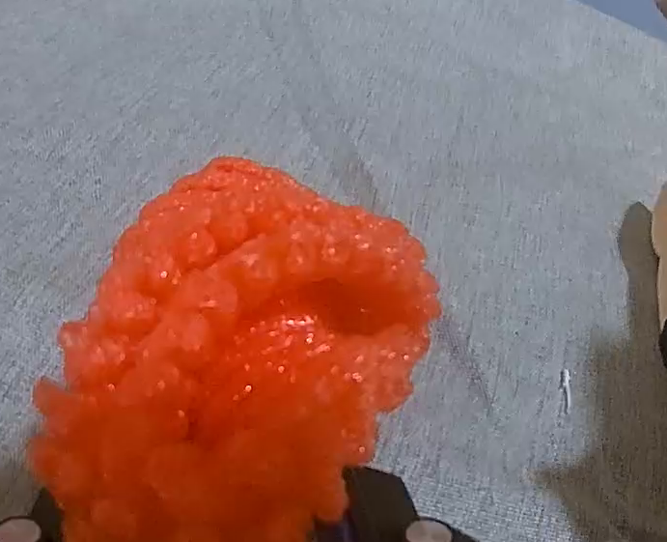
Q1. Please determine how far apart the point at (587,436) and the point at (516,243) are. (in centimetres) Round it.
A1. approx 7 centimetres

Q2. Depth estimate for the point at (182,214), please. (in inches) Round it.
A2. Roughly 3 inches from the viewpoint.

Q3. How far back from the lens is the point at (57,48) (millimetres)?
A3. 207 millimetres.

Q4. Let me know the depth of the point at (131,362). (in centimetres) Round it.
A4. Roughly 7 centimetres from the viewpoint.

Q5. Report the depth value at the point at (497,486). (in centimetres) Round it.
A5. The depth is 13 centimetres.

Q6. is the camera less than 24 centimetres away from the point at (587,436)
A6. Yep

